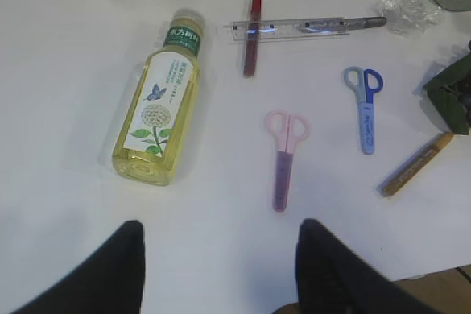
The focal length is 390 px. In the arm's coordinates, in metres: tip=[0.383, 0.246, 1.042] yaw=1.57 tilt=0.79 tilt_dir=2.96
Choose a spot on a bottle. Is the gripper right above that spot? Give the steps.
Bottle: at (161, 108)
Spot straight below the gripper: (163, 292)
Offset right in the picture ≈ -0.016 m
Offset up in the picture ≈ 0.164 m
Picture right, in the arm's axes = (cos(yaw), sin(yaw)) = (cos(1.57), sin(1.57)) = (0.001, 1.000)
Picture up, in the arm's axes = (-sin(yaw), cos(yaw)) = (-1.000, 0.001)
Move = offset right × picture right + offset up × picture up = -0.016 × (0.001, 1.000) + 0.164 × (-1.000, 0.001) = (-0.164, -0.016) m
New position = tip + move = (0.383, 0.246) + (-0.164, -0.016) = (0.219, 0.230) m
Distance to move = √((-0.164)² + (-0.016)²) = 0.165 m
Lined up (within 0.02 m)? 0.165 ≥ 0.02, so no
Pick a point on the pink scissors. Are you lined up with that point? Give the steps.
Pink scissors: at (285, 157)
Spot straight below the gripper: (163, 292)
Offset right in the picture ≈ 0.129 m
Offset up in the picture ≈ 0.145 m
Picture right, in the arm's axes = (cos(yaw), sin(yaw)) = (cos(1.57), sin(1.57)) = (0.001, 1.000)
Picture up, in the arm's axes = (-sin(yaw), cos(yaw)) = (-1.000, 0.001)
Move = offset right × picture right + offset up × picture up = 0.129 × (0.001, 1.000) + 0.145 × (-1.000, 0.001) = (-0.145, 0.129) m
New position = tip + move = (0.383, 0.246) + (-0.145, 0.129) = (0.238, 0.375) m
Distance to move = √((-0.145)² + 0.129²) = 0.194 m
Lined up (within 0.02 m)? 0.194 ≥ 0.02, so no
